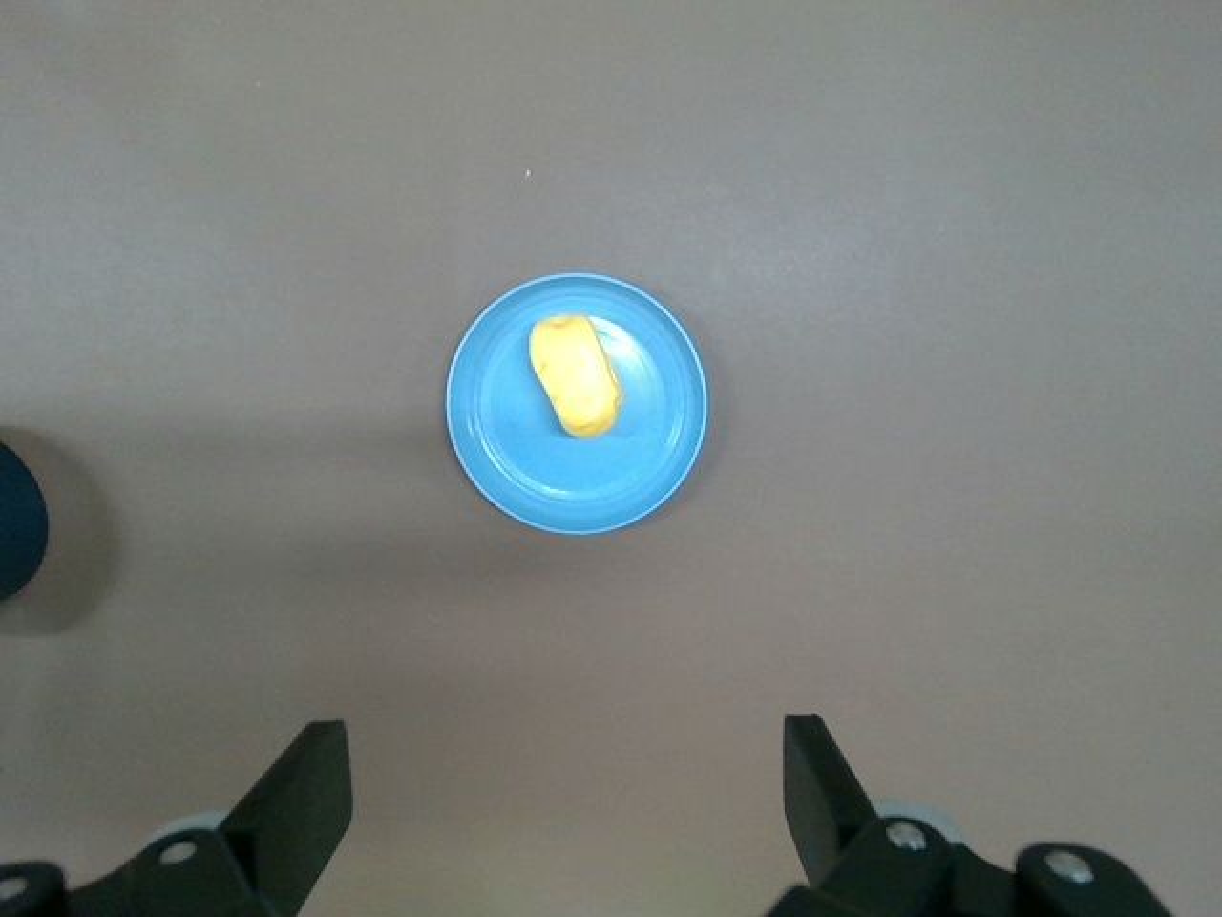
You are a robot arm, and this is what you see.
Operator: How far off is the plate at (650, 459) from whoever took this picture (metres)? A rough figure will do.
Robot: 0.58 metres
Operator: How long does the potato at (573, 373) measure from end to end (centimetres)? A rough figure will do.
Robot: 9 centimetres
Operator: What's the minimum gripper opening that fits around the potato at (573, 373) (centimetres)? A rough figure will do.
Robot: 5 centimetres
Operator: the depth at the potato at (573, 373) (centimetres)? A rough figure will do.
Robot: 52 centimetres
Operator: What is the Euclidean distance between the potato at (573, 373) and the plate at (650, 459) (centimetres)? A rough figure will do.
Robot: 10 centimetres
